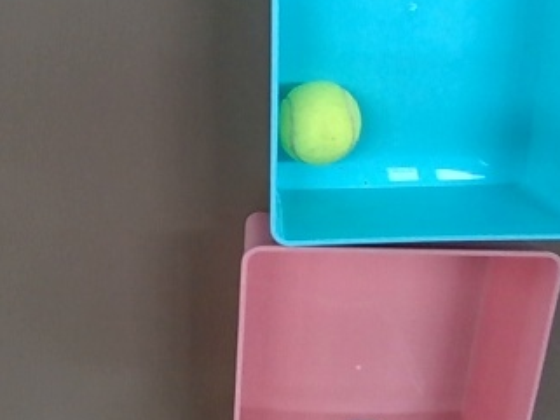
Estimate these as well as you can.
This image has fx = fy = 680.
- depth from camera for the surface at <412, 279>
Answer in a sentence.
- The surface at <412, 279> has a depth from the camera of 0.629 m.
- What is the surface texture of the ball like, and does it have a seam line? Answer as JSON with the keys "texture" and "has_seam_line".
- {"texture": "fuzzy", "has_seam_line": true}
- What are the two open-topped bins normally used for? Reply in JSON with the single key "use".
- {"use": "holding or storing things"}
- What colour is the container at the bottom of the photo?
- Pink
